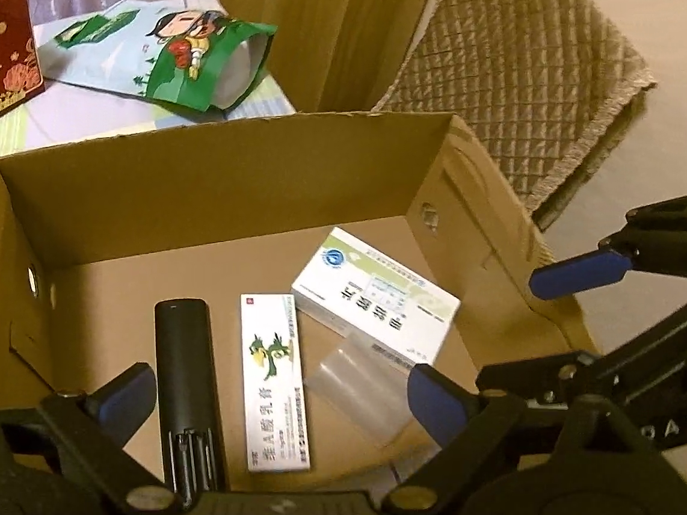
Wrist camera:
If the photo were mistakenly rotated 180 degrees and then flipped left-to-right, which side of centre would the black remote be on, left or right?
Left
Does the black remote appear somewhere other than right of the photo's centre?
Yes
